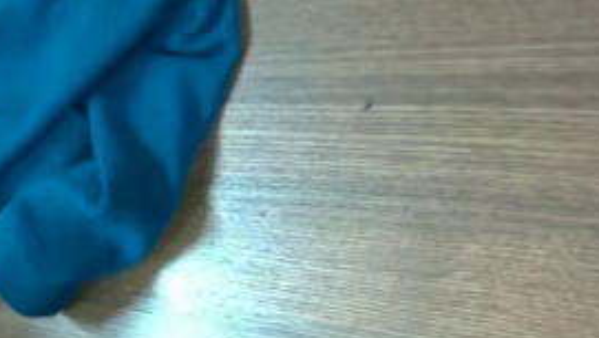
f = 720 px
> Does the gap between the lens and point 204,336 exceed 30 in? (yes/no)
no
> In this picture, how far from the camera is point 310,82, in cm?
32.1 cm
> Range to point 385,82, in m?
0.308 m
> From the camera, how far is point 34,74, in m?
0.356 m
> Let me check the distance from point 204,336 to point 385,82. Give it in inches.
5.2 in
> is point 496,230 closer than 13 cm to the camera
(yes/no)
no
